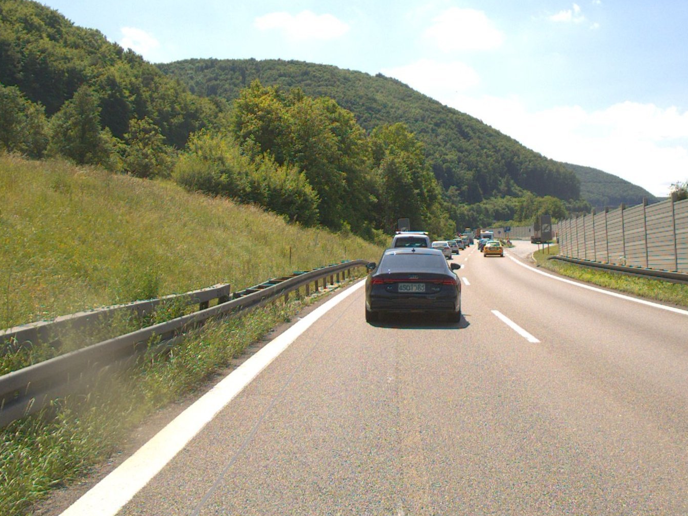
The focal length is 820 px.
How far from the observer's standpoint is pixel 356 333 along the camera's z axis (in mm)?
14041

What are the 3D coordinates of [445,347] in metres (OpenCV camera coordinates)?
(1.49, 1.26, 12.07)

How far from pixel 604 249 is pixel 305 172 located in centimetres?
3225

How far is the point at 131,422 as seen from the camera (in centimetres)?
671

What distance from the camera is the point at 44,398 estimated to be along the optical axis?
5.79 metres

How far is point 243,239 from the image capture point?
37.4 metres

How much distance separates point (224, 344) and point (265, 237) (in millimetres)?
31367

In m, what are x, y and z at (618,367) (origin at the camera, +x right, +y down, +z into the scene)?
(3.50, 1.33, 10.32)

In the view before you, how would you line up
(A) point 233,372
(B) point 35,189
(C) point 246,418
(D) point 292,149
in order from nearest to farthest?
(C) point 246,418, (A) point 233,372, (B) point 35,189, (D) point 292,149

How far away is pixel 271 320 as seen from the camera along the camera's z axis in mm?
13345

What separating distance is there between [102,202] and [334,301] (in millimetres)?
8883

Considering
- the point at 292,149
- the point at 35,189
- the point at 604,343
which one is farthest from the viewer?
the point at 292,149

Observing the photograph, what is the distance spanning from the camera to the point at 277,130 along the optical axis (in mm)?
77933

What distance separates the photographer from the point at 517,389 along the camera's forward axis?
873cm

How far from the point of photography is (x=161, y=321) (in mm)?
9371

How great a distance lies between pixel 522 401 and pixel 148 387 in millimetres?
3565

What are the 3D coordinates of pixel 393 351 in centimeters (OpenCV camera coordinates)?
(71, 128, 1186)

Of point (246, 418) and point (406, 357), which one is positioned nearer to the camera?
point (246, 418)

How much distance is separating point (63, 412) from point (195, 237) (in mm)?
23551

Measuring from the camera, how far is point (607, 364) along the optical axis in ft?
34.7

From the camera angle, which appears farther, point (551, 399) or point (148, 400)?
point (551, 399)

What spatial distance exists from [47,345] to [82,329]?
0.90 metres

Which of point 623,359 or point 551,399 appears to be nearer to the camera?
point 551,399
